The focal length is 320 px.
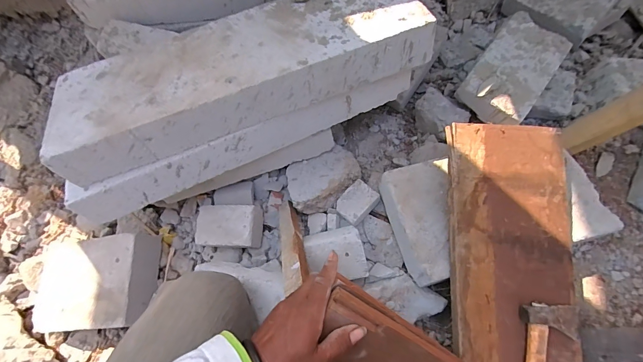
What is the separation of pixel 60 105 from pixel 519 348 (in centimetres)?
80.0

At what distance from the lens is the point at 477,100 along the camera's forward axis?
0.61 metres

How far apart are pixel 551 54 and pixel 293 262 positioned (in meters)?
0.62

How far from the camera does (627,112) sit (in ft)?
1.79

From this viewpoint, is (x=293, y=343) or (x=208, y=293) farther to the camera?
(x=208, y=293)

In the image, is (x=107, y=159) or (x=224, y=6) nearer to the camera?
(x=107, y=159)

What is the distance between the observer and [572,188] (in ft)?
1.86

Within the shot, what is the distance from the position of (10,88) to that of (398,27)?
1020mm

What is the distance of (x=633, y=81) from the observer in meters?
0.68

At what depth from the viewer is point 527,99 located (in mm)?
593

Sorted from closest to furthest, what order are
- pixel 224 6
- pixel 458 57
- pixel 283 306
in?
pixel 283 306
pixel 224 6
pixel 458 57

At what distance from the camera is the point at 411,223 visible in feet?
1.75

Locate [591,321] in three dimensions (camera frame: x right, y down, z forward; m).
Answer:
(0.464, 0.242, 0.549)

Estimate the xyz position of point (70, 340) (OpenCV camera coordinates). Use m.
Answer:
(-0.488, 0.310, 0.621)

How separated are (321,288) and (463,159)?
0.31 m

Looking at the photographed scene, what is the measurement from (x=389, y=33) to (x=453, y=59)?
40.7 centimetres

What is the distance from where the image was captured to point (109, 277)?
0.58 m

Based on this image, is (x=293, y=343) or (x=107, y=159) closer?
(x=293, y=343)

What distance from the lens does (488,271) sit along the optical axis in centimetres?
48.0

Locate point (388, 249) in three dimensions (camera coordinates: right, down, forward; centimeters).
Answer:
(12.7, 13.0, 60.3)

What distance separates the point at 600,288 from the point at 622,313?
1.95 inches

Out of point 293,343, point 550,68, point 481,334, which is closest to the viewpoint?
point 293,343

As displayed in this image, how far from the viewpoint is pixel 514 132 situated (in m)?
0.51
